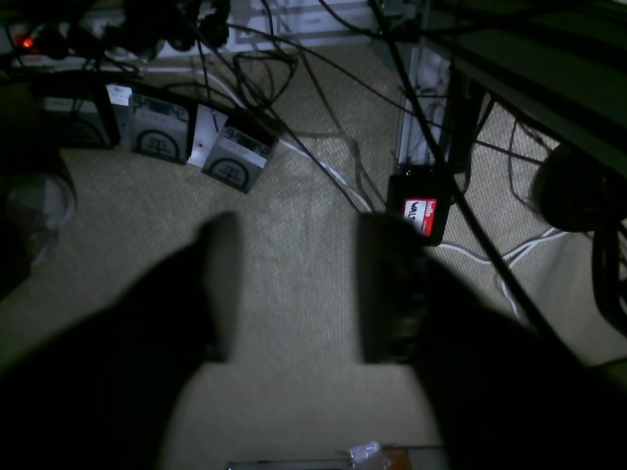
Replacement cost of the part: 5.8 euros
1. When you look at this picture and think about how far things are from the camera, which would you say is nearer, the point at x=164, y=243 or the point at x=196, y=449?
the point at x=164, y=243
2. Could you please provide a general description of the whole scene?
The photo shows a dimly lit, grey textured surface, with two blurred, dark gripper fingers in the foreground. Several dark and light cables run across the upper part, near three box-like items bearing a printed symbol. A black item with a red and white label lies to the right, beside a metal frame.
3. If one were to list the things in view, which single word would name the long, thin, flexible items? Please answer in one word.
Cables
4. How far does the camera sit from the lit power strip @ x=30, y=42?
42.4 cm
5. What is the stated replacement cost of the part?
The stated replacement cost of the part is 5.8 euros.
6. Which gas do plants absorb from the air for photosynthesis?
Carbon dioxide
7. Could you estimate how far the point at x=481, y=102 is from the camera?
49.2 cm
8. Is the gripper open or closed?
It is open.
